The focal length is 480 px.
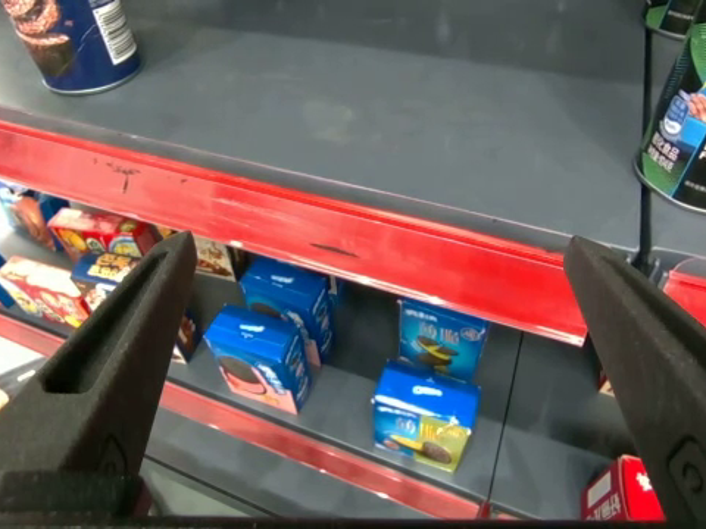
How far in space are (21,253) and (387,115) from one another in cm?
73.5

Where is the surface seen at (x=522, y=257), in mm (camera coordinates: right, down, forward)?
(76, -3, 216)

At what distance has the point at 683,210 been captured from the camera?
0.217 metres

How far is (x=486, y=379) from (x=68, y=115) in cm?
52.9

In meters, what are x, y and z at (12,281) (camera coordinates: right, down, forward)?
(-0.456, 0.023, 0.636)

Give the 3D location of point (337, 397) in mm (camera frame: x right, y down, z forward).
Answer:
(-20, 171, 617)

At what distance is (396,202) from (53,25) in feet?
0.789

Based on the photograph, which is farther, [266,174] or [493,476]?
[493,476]

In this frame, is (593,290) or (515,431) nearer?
(593,290)

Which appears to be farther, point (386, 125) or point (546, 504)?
point (546, 504)

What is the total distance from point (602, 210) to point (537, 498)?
423 mm

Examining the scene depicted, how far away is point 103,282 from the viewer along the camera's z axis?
22.44 inches

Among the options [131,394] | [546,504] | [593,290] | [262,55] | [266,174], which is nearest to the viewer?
[131,394]

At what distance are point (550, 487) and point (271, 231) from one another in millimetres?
462

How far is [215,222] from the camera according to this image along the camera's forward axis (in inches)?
10.87

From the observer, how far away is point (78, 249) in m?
0.717

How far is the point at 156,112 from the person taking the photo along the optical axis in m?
0.304

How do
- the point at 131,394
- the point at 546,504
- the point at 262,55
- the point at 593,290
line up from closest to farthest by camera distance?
the point at 131,394, the point at 593,290, the point at 262,55, the point at 546,504

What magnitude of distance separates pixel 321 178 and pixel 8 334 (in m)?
0.711

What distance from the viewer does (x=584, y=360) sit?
62.0 cm

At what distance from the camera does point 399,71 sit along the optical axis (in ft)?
1.033

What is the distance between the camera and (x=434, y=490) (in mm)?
550

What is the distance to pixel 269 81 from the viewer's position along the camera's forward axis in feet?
1.045
